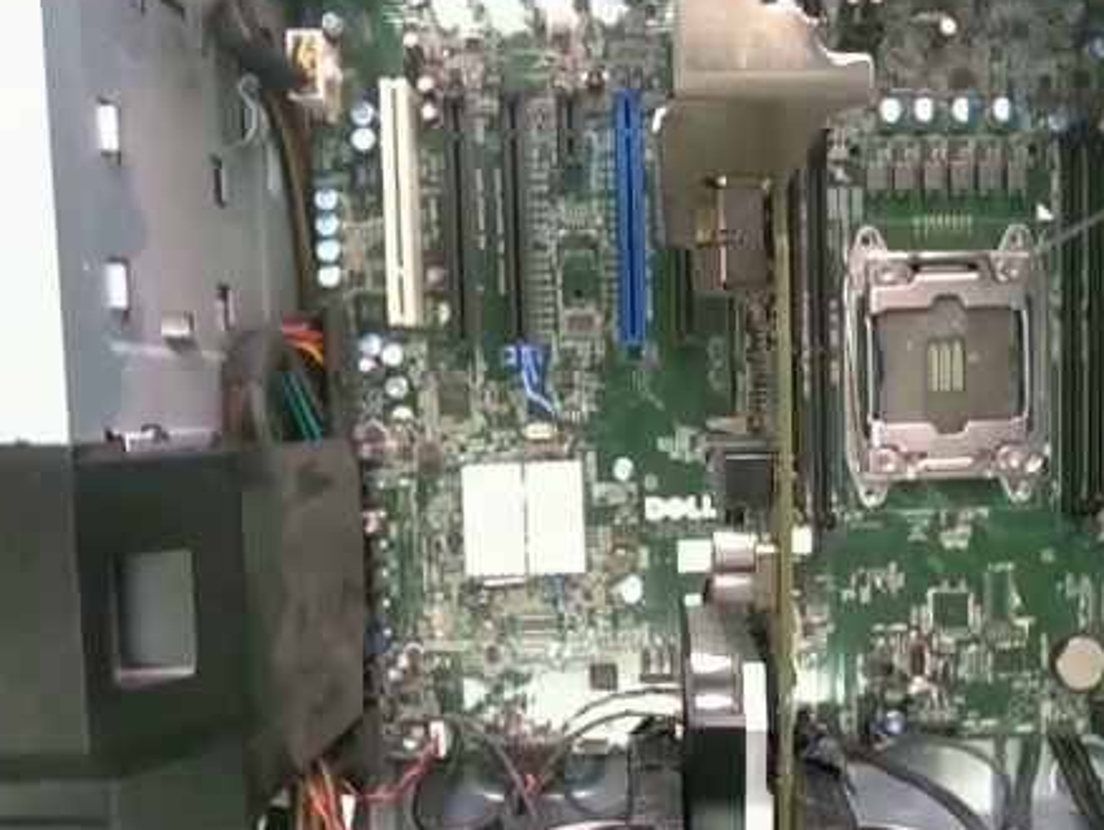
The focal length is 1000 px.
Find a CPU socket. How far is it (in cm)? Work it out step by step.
Location: (946, 402)
Edges: (944, 252), (947, 479)
Size in pixels = sqrt((947 - 944)^2 + (479 - 252)^2) = 227 px
Real size: about 8.4 cm
Depth = focal length * real size / size in pixels = 1000 * 8.4 / 227 = 37.0 cm
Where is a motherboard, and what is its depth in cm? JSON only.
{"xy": [543, 369], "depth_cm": 36.7}
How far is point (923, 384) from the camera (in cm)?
36.8
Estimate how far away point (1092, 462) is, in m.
0.37
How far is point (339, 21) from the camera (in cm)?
35.6
